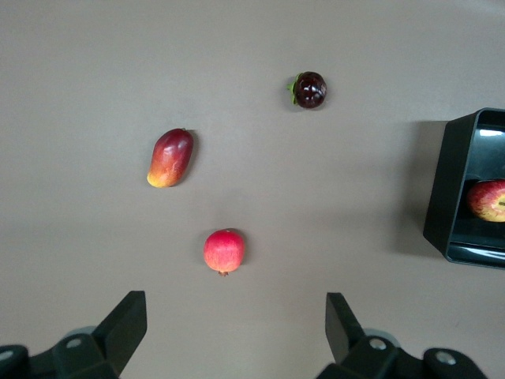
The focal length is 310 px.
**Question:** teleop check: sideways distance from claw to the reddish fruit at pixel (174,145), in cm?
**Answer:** 13.4cm left

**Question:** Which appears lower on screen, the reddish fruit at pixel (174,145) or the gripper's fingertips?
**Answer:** the gripper's fingertips

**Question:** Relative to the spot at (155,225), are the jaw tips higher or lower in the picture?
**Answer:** lower

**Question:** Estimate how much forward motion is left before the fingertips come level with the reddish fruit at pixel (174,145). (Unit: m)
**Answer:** 0.392m

